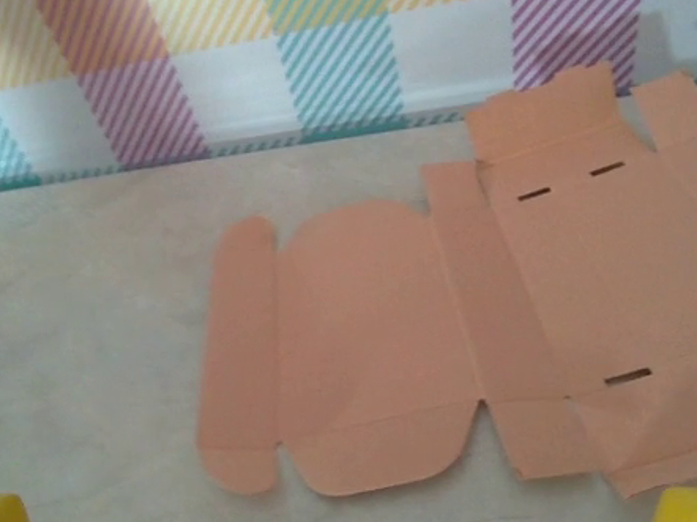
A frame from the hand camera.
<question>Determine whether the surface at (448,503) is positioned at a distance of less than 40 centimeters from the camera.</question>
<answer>Yes</answer>
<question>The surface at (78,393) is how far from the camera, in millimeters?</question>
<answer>355 millimeters</answer>
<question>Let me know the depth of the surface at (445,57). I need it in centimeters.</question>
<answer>48 centimeters</answer>
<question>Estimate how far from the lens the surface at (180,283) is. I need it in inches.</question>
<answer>16 inches</answer>
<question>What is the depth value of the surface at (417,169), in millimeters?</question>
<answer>447 millimeters</answer>
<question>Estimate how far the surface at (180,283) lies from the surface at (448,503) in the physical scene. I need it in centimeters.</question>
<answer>23 centimeters</answer>
